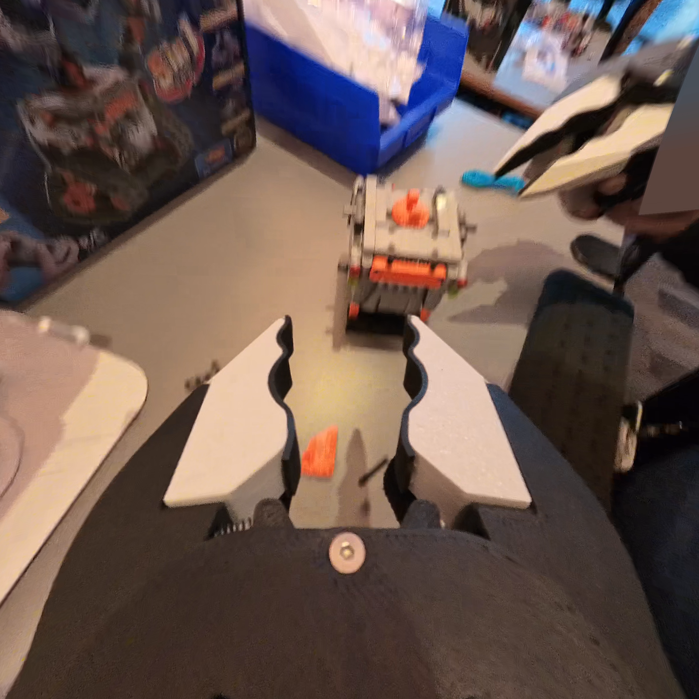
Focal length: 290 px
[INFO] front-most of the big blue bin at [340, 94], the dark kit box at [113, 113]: The dark kit box.
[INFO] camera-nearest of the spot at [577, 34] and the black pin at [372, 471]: The black pin at [372, 471].
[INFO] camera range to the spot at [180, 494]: 0.062 metres.
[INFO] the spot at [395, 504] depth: 0.237 metres.
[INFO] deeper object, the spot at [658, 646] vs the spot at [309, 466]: The spot at [309, 466].
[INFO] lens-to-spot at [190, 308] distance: 0.281 metres.
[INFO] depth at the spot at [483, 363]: 0.299 metres.
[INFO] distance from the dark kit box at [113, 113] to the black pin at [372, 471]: 0.355 metres.
